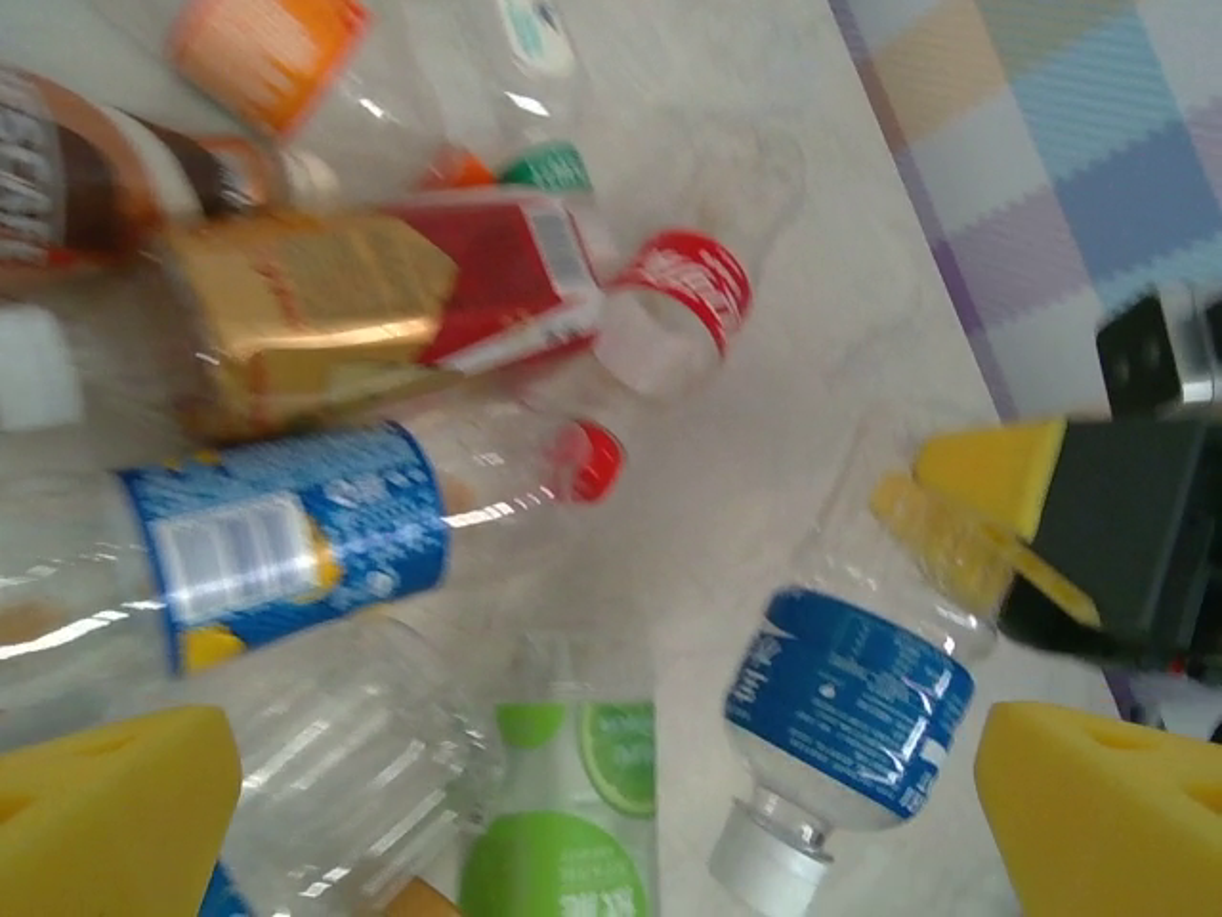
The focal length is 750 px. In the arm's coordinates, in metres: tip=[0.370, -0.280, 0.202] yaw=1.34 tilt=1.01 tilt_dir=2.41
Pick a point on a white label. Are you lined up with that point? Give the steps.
White label: at (537, 33)
Spot straight below the gripper: (257, 756)
Gap right in the image ≈ 0.050 m
Gap up in the image ≈ 0.268 m
Image right, in the arm's axes = (cos(yaw), sin(yaw)) = (cos(1.34), sin(1.34)) = (0.229, 0.973)
Image up, in the arm's axes = (-sin(yaw), cos(yaw)) = (-0.973, 0.229)
Move = gap right * image right + gap up * image up = 0.050 * (0.229, 0.973) + 0.268 * (-0.973, 0.229) = (-0.249, 0.110) m
Goal = tip + move = (0.370, -0.280) + (-0.249, 0.110) = (0.121, -0.170) m
Length of the move = sqrt((-0.249)^2 + 0.110^2) = 0.272 m
Lined up (within 0.02 m)? 0.272 >= 0.02, so no
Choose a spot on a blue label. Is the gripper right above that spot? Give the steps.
Blue label: at (837, 686)
Spot straight below the gripper: (257, 756)
Gap right in the image ≈ 0.126 m
Gap up in the image ≈ 0.016 m
Image right, in the arm's axes = (cos(yaw), sin(yaw)) = (cos(1.34), sin(1.34)) = (0.229, 0.973)
Image up, in the arm's axes = (-sin(yaw), cos(yaw)) = (-0.973, 0.229)
Move = gap right * image right + gap up * image up = 0.126 * (0.229, 0.973) + 0.016 * (-0.973, 0.229) = (0.013, 0.126) m
Goal = tip + move = (0.370, -0.280) + (0.013, 0.126) = (0.383, -0.154) m
Length of the move = sqrt(0.013^2 + 0.126^2) = 0.127 m
Lined up (within 0.02 m)? 0.127 >= 0.02, so no
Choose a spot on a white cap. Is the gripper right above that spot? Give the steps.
White cap: at (41, 386)
Spot straight below the gripper: (257, 756)
Gap right in the image ≈ -0.071 m
Gap up in the image ≈ 0.084 m
Image right, in the arm's axes = (cos(yaw), sin(yaw)) = (cos(1.34), sin(1.34)) = (0.229, 0.973)
Image up, in the arm's axes = (-sin(yaw), cos(yaw)) = (-0.973, 0.229)
Move = gap right * image right + gap up * image up = -0.071 * (0.229, 0.973) + 0.084 * (-0.973, 0.229) = (-0.098, -0.050) m
Goal = tip + move = (0.370, -0.280) + (-0.098, -0.050) = (0.272, -0.330) m
Length of the move = sqrt((-0.098)^2 + (-0.050)^2) = 0.110 m
Lined up (within 0.02 m)? 0.110 >= 0.02, so no
